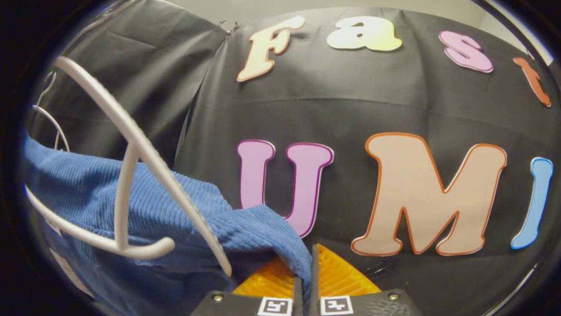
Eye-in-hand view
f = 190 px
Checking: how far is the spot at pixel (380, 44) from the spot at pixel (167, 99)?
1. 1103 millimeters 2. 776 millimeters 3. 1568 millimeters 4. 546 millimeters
2. 776 millimeters

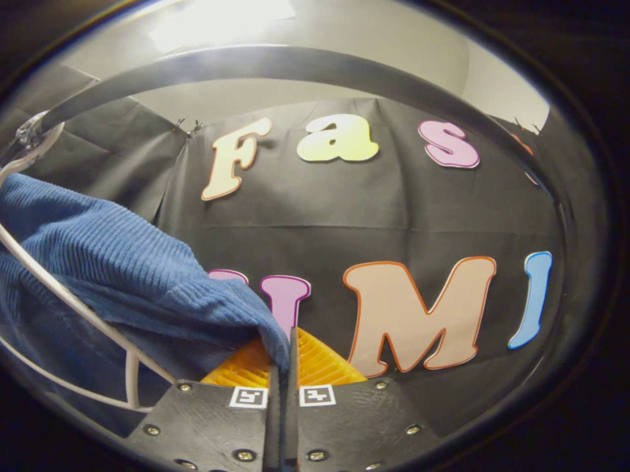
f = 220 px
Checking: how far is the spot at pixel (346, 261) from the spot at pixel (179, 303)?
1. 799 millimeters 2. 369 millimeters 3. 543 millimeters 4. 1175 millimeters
2. 369 millimeters

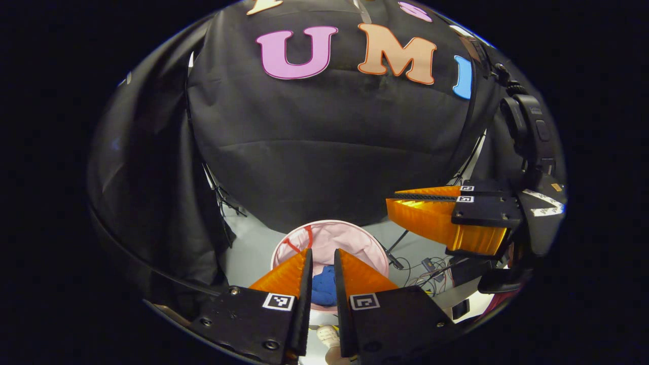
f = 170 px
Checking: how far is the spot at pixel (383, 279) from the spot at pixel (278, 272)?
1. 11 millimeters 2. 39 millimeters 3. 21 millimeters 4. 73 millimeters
4. 73 millimeters

